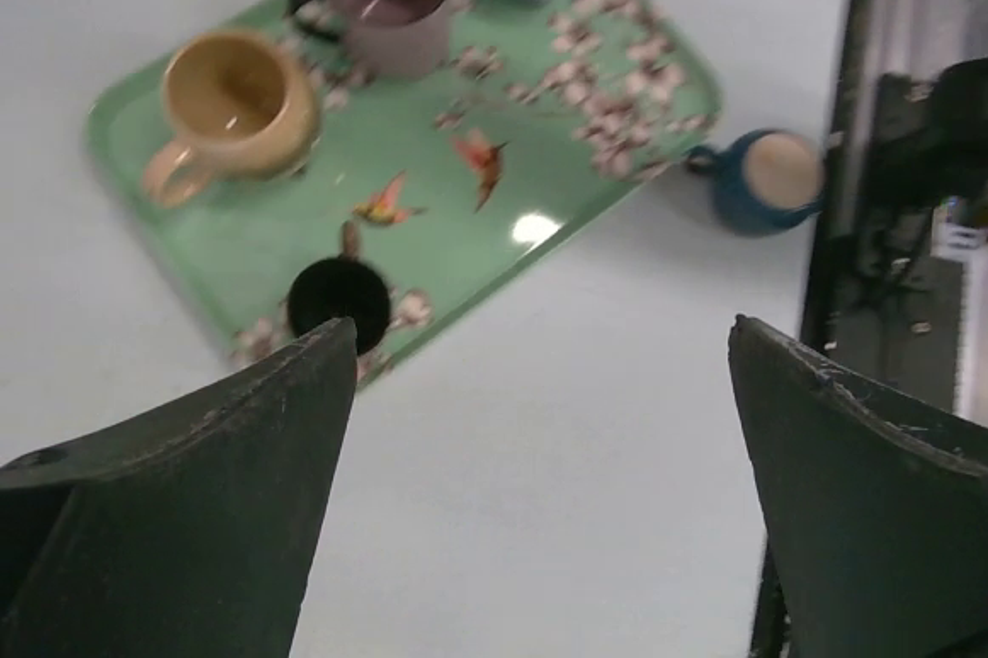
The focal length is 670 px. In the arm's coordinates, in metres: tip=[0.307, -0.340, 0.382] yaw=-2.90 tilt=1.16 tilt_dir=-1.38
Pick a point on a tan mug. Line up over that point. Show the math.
Tan mug: at (240, 104)
Going straight down, the gripper lands at: (492, 408)
Gap right in the image ~ -0.197 m
Gap up in the image ~ 0.227 m
Image right, in the arm's axes = (cos(yaw), sin(yaw)) = (cos(-2.90), sin(-2.90)) = (-0.971, -0.239)
Image up, in the arm's axes = (-sin(yaw), cos(yaw)) = (0.239, -0.971)
Move = gap right * image right + gap up * image up = -0.197 * (-0.971, -0.239) + 0.227 * (0.239, -0.971) = (0.246, -0.173) m
Target = tip + move = (0.307, -0.340) + (0.246, -0.173) = (0.553, -0.513) m
Distance to move = sqrt(0.246**2 + (-0.173)**2) = 0.301 m
Lined up already (within 0.02 m)? 0.301 >= 0.02, so no
